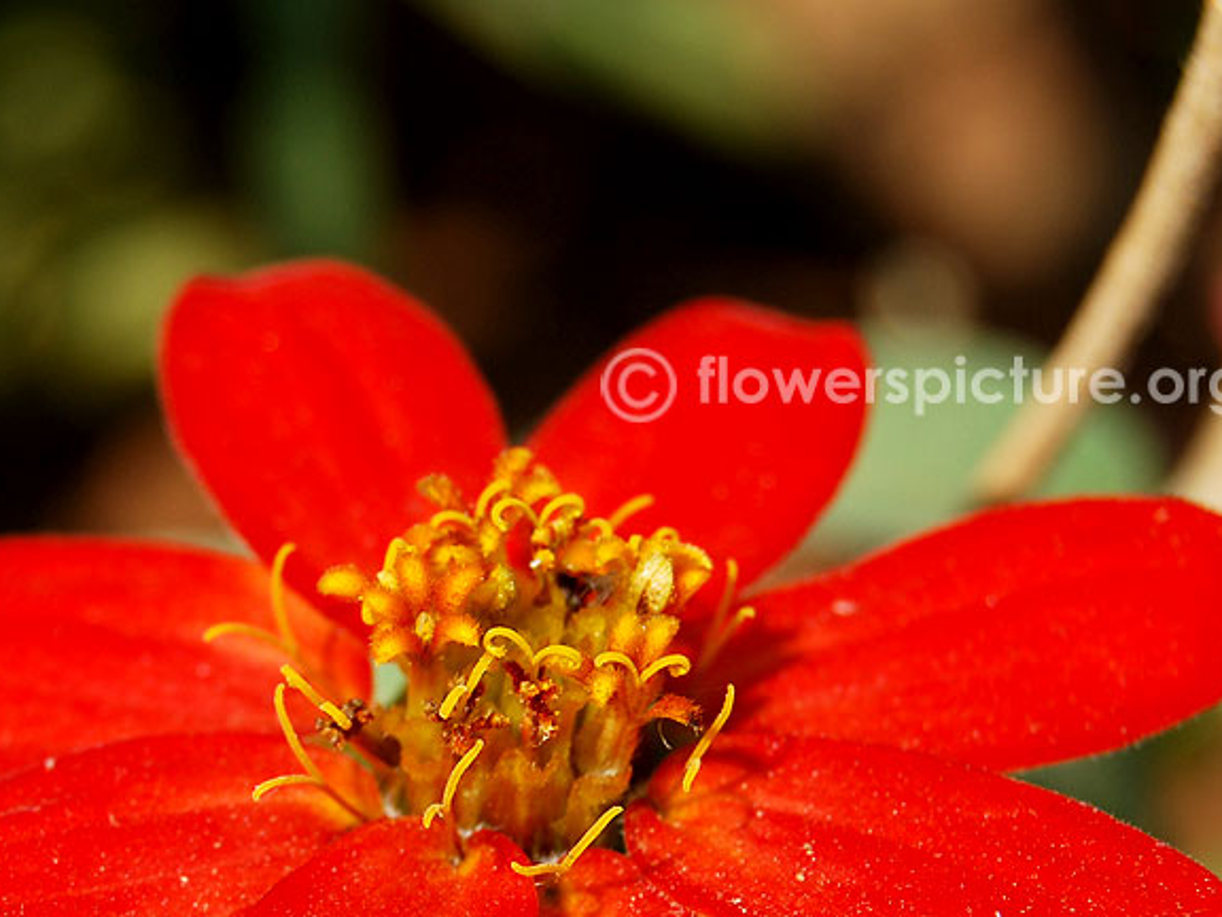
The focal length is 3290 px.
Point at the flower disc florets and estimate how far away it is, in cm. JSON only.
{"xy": [527, 656], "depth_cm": 9.7}
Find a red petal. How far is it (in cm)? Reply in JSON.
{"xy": [951, 894], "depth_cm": 9.0}
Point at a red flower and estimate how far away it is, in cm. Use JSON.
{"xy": [544, 794], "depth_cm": 9.7}
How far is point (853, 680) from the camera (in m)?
0.098
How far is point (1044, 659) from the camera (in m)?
0.095
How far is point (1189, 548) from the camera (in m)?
0.095
